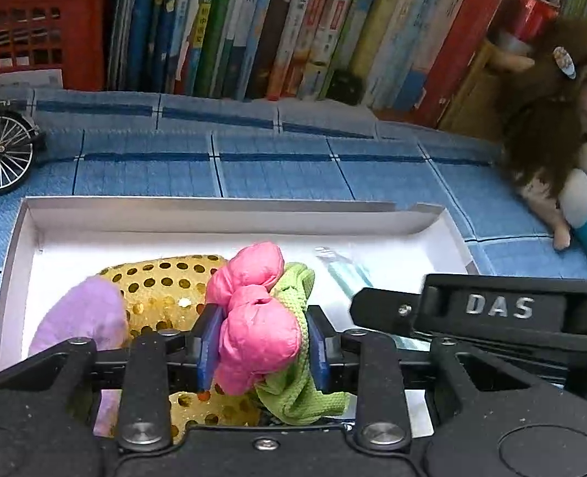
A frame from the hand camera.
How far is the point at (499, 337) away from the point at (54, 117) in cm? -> 32.9 cm.
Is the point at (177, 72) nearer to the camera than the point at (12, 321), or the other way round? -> The point at (12, 321).
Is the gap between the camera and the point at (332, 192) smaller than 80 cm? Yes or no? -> Yes.
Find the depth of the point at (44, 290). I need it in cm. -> 20.8 cm.
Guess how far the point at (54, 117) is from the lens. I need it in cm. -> 28.0 cm.
